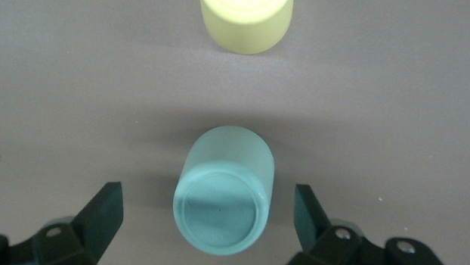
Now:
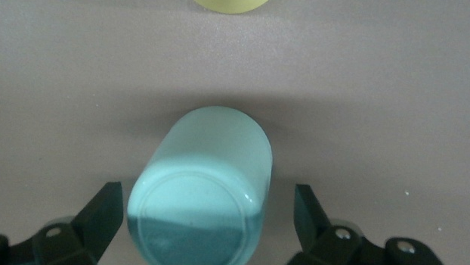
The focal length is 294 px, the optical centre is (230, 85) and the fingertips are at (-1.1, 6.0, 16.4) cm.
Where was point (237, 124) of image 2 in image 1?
[250, 140]
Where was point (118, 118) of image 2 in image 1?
[152, 132]
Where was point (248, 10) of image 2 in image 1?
[258, 52]
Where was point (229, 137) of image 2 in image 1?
[245, 150]
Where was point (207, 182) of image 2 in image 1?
[232, 181]
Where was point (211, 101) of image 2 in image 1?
[228, 122]
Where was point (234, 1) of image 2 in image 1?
[249, 48]
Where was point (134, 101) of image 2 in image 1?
[166, 119]
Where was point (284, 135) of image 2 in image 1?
[284, 149]
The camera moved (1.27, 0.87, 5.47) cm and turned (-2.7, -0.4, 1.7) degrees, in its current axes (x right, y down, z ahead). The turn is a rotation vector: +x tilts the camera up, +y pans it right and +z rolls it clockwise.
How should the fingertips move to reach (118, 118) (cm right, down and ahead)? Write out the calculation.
Match in image 1: (152, 132)
Lens distortion: small
Corrected for the turn = (152, 132) rotated by (2.7, 0.4, -1.7) degrees = (156, 120)
Shift in x = 156 - 118 = 38 px
Pixels from centre = 156 - 230 = -74 px
Depth = (focal length * move right - pixels from centre * move ahead) / shift = (294 * 1.27 - (-74) * 5.47) / 38 = (373.38 - (-404.78)) / 38 = 778.16 / 38 = 20.5 cm
Right of the camera = (x - centre x) * depth / focal length = (118 - 230) * 20.5 / 294 = -7.8 cm
Down from the camera = (y - centre y) * depth / focal length = (118 - 85) * 20.5 / 294 = 2.3 cm
From the fingertips = (right, down, depth) - fingertips = (-7.8, 2.3, 20.5) - (-1.1, 6.0, 16.4) = (-6.7, -3.7, 4.1) cm
Would closing now pinch that exact spot? no
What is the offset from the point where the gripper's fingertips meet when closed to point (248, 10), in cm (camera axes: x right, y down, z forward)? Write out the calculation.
Match in image 1: (258, 52)
Lens distortion: small
Corrected for the turn = (258, 52) rotated by (2.7, 0.4, -1.7) degrees = (259, 37)
Shift in y = 37 - 10 = 27 px
Pixels from centre = 37 - 85 = -48 px
Depth = (focal length * move down - pixels from centre * move ahead) / shift = (294 * 0.87 - (-48) * 5.47) / 27 = (255.78 - (-262.56)) / 27 = 518.34 / 27 = 19.2 cm
Right of the camera = (x - centre x) * depth / focal length = (248 - 230) * 19.2 / 294 = 1.2 cm
Down from the camera = (y - centre y) * depth / focal length = (10 - 85) * 19.2 / 294 = -4.9 cm
From the fingertips = (right, down, depth) - fingertips = (1.2, -4.9, 19.2) - (-1.1, 6.0, 16.4) = (2.3, -10.9, 2.8) cm
Would closing now pinch that exact spot? no
